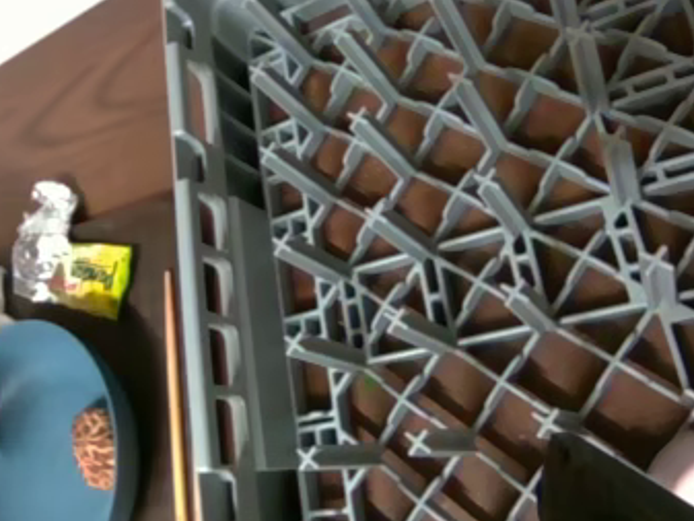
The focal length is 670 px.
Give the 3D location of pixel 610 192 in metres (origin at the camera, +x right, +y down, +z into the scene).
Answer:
(0.131, -0.034, 0.355)

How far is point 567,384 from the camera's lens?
0.353 metres

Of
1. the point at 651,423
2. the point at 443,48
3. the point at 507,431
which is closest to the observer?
the point at 651,423

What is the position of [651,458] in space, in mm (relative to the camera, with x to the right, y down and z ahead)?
(140, 92, 332)

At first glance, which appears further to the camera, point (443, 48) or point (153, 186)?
point (153, 186)

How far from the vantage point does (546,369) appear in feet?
1.176

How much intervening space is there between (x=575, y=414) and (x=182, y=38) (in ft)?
1.026

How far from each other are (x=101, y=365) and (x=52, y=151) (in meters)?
0.245

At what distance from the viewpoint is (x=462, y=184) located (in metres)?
0.388

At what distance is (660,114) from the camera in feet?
1.187

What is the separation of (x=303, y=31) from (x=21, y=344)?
0.312 metres

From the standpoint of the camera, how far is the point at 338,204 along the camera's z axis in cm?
42.7

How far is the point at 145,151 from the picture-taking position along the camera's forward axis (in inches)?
20.68

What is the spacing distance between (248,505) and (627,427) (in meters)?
0.188

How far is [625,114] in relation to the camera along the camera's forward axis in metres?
0.362

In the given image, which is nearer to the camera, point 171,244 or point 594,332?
point 594,332

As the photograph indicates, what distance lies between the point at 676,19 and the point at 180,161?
0.274 metres

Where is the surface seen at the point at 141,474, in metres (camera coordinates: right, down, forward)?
(-0.142, 0.147, 0.447)

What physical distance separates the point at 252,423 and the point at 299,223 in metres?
0.135

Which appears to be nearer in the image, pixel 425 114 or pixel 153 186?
pixel 425 114

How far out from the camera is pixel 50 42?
0.615 metres

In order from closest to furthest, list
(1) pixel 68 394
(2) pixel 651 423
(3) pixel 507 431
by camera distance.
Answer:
(2) pixel 651 423
(3) pixel 507 431
(1) pixel 68 394

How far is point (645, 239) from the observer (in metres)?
0.348
